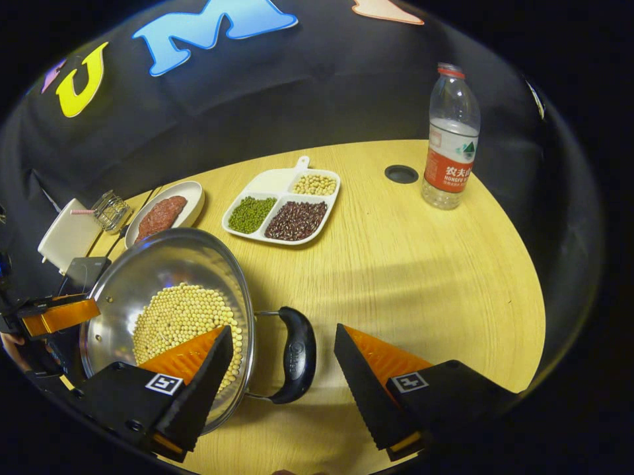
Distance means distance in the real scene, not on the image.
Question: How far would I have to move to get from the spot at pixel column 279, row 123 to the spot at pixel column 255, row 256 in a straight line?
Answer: 34.2cm.

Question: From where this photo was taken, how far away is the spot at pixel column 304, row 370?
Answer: 11.2cm.

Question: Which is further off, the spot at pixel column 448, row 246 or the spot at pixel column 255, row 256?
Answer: The spot at pixel column 255, row 256.

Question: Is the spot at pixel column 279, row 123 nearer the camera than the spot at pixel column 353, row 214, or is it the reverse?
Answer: The spot at pixel column 353, row 214.

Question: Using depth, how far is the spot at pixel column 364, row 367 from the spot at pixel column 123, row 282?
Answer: 31.6cm.

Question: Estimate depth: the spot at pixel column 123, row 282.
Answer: 19.9cm.

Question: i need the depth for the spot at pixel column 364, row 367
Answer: 8.7cm.

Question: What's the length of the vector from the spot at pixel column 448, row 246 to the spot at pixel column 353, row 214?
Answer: 13.2cm.

